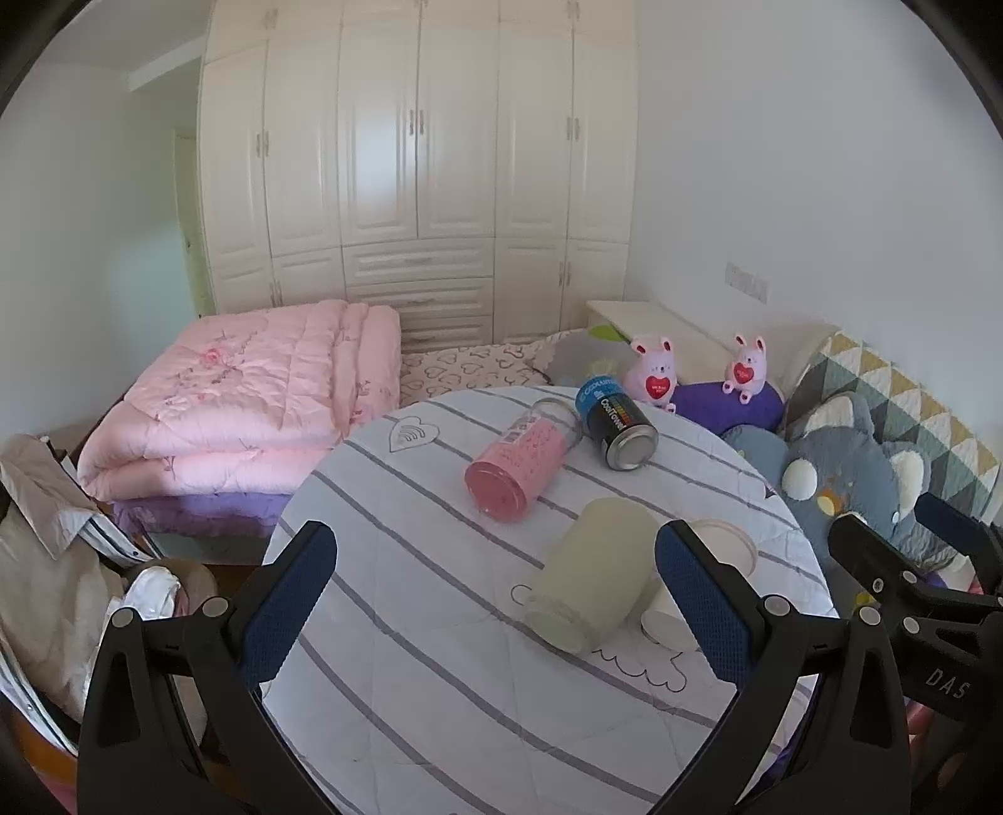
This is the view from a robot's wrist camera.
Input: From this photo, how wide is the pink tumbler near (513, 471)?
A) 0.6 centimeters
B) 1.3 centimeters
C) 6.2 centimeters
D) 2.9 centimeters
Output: C)
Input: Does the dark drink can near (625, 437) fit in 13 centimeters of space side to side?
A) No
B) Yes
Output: B)
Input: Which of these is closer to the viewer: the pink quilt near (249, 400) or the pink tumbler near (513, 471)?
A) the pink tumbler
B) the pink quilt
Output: A)
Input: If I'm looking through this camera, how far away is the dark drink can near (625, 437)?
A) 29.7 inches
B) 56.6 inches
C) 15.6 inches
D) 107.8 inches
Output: C)
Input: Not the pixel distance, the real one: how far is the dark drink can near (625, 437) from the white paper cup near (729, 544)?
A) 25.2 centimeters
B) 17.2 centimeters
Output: B)
